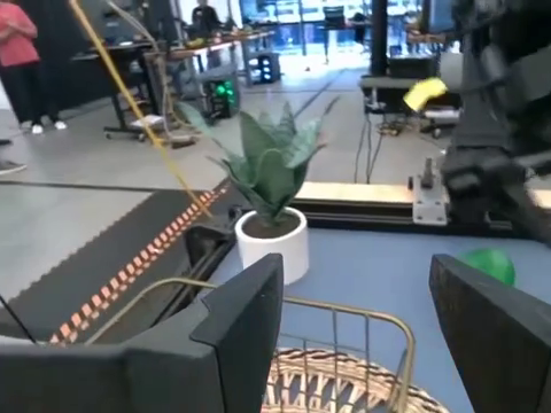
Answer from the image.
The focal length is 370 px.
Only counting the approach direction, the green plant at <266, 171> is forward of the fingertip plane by 31 cm.
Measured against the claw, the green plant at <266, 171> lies left.
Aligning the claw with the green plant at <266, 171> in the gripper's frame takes 7 cm to the left and 5 cm down.
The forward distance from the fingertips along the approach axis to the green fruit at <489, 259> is 28 cm.
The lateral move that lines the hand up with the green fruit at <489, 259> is 18 cm to the right.
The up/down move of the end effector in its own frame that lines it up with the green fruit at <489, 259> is 14 cm down.
